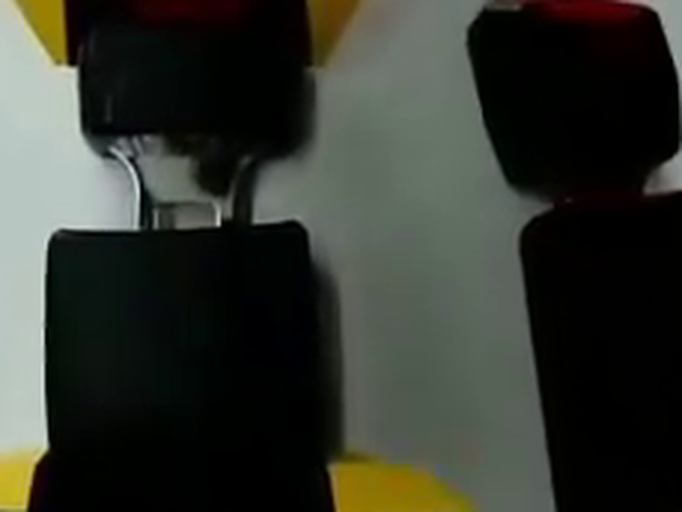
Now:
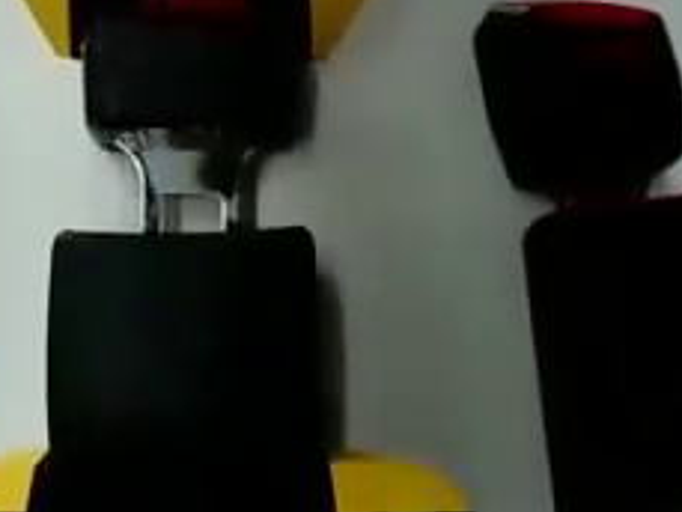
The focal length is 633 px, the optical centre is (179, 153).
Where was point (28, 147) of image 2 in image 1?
[27, 142]
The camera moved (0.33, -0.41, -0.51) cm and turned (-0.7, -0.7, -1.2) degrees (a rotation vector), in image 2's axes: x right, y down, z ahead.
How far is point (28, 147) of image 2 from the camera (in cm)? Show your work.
In image 1: (27, 142)
Lens distortion: small
Without the rotation = (27, 142) rotated by (0.7, 0.7, 1.2) degrees = (35, 131)
Disparity in y = 131 - 147 = -16 px
Pixels from centre = 131 - 153 = -22 px
Depth = (focal length * move down - pixels from centre * move ahead) / disparity = (633 * (-0.41) - (-22) * (-0.51)) / (-16) = (-259.53 - 11.22) / (-16) = -270.75 / (-16) = 16.9 cm
